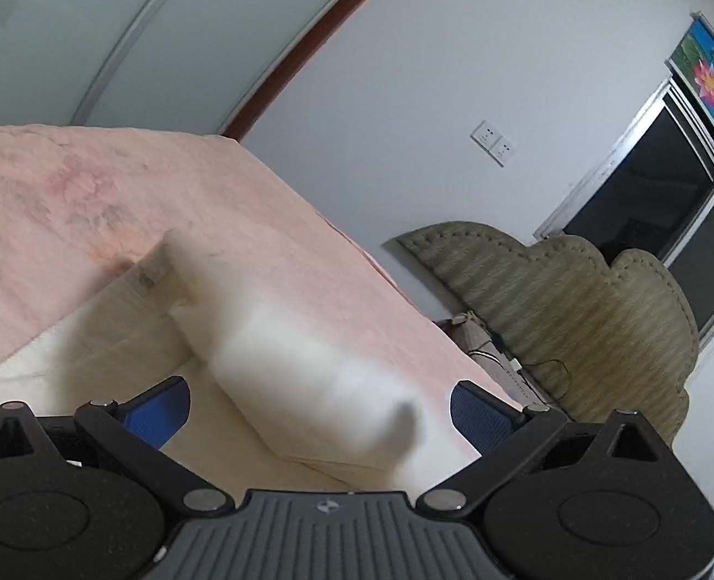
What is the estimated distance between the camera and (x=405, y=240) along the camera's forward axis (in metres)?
1.498

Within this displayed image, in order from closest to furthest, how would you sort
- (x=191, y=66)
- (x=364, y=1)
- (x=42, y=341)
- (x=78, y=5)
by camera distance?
(x=42, y=341), (x=78, y=5), (x=191, y=66), (x=364, y=1)

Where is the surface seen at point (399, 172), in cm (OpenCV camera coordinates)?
(15.9, -43.4, 145.8)

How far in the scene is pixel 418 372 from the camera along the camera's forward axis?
558 millimetres

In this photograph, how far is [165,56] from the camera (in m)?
0.773

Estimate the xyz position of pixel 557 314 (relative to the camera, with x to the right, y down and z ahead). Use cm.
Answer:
(79.8, 10.1, 146.5)

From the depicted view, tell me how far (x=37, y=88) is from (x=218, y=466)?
0.756 metres

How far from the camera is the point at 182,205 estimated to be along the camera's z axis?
36.6 cm

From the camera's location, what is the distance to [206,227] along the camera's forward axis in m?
0.377

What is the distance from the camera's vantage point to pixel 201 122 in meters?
1.219

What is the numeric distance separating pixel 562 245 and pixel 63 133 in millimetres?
1554

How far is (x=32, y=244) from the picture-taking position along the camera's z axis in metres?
0.182

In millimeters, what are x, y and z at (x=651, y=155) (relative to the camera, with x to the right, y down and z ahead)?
(1306, -574, 1355)

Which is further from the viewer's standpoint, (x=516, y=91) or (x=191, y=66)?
(x=516, y=91)

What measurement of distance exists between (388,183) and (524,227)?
1.826 feet

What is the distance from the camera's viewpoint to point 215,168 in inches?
20.31

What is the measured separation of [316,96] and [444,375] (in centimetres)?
120.0

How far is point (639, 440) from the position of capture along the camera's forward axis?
0.073m

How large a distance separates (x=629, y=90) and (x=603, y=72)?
14.3 centimetres

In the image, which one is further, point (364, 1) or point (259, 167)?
point (364, 1)

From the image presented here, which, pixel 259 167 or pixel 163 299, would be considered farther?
pixel 259 167

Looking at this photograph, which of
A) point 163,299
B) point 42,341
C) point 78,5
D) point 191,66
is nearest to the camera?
point 42,341

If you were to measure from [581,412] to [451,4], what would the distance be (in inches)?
69.57
